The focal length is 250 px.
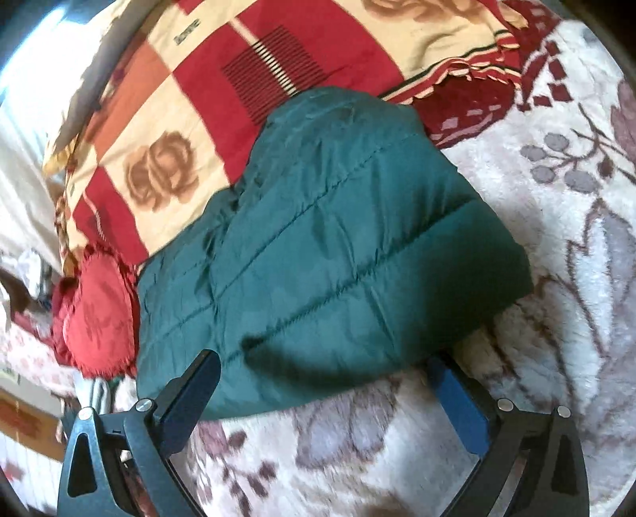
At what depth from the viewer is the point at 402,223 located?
0.316ft

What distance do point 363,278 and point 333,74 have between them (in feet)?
0.94

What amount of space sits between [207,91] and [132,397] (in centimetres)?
71.6

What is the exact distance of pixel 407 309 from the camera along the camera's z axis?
3.66 inches

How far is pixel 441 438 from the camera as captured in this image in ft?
0.29

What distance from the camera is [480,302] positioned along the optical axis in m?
0.08

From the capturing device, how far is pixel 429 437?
92 mm

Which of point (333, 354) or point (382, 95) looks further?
point (382, 95)

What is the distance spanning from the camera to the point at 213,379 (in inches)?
4.01

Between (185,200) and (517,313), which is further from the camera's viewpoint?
(185,200)

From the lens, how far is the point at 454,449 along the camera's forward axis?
0.267 feet

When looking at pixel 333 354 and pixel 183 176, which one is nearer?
pixel 333 354

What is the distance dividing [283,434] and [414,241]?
14.6 centimetres

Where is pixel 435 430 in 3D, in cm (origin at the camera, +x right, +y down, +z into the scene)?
(5.5, 7.1, 9.2)

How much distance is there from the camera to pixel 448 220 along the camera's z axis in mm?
87

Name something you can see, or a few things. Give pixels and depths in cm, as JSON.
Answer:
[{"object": "red-and-cream rose quilt", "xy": [167, 131], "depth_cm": 29.9}]

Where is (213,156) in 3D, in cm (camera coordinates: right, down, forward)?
(-16.1, -18.9, 31.1)

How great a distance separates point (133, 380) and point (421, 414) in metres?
0.71
